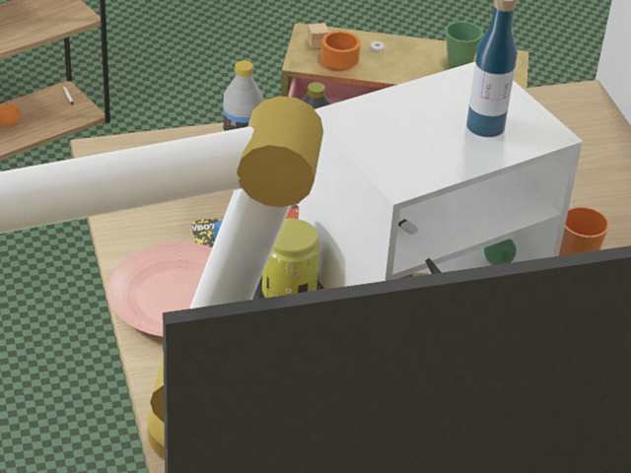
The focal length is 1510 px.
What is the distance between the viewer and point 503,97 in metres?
2.245

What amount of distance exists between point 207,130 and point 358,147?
571 millimetres

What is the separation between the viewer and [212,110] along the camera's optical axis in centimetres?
420.7

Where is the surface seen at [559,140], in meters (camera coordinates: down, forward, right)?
(-0.146, 2.293, 0.372)

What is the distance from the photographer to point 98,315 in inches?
139.89

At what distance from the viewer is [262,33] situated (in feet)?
14.847

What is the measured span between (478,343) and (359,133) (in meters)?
0.529

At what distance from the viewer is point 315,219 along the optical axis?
7.852ft

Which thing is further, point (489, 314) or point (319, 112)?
point (319, 112)

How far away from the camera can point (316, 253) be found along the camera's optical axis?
235.0 cm

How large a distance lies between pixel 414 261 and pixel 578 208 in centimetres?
34.8

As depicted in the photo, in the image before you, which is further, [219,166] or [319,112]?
[319,112]

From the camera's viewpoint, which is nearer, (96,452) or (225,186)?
(225,186)

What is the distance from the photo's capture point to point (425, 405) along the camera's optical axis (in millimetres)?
1905

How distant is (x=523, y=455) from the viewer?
202.6cm

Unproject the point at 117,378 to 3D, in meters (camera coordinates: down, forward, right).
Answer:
(0.322, 3.400, -0.446)

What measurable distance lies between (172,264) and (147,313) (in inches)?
4.68
